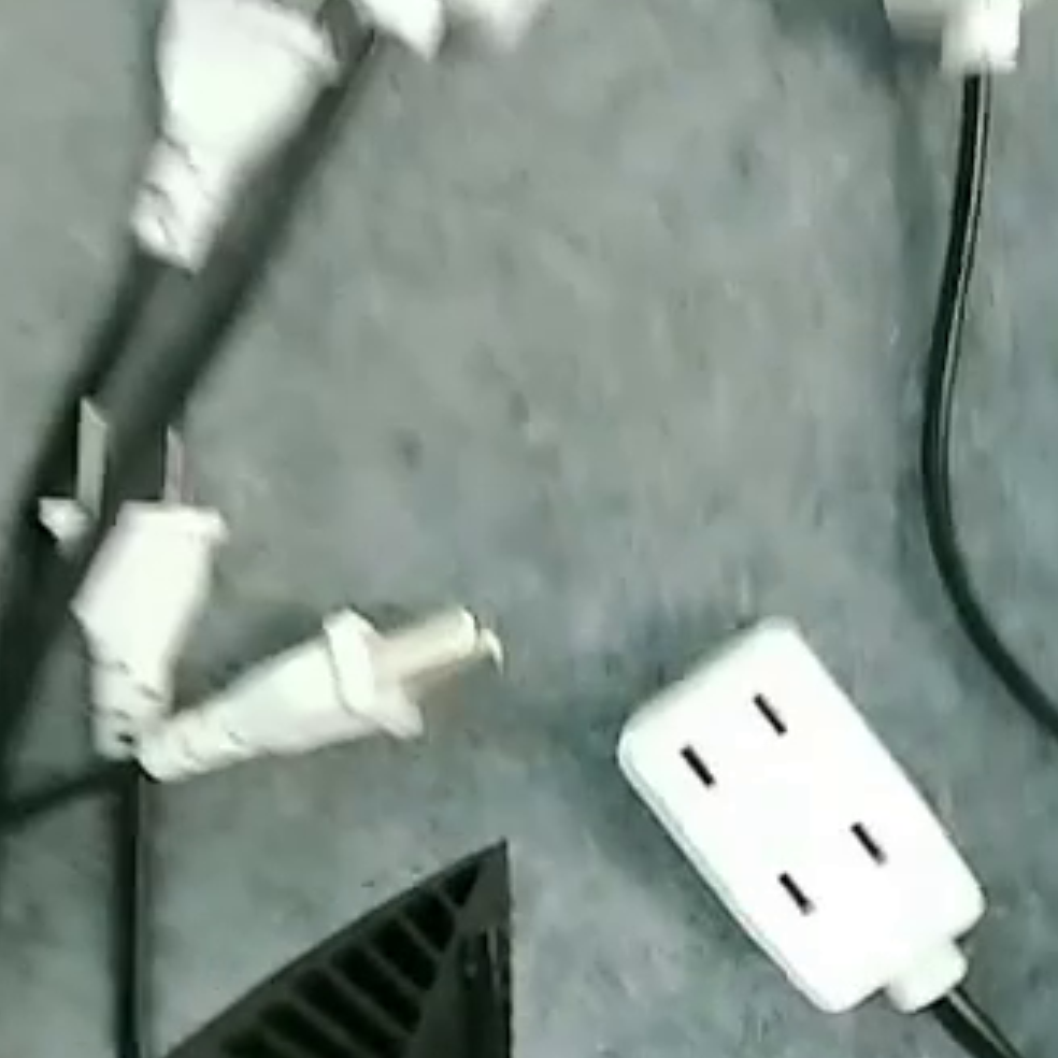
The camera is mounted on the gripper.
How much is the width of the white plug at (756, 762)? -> 3cm
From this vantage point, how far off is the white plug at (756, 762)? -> 19cm
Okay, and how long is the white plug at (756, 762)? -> 6cm
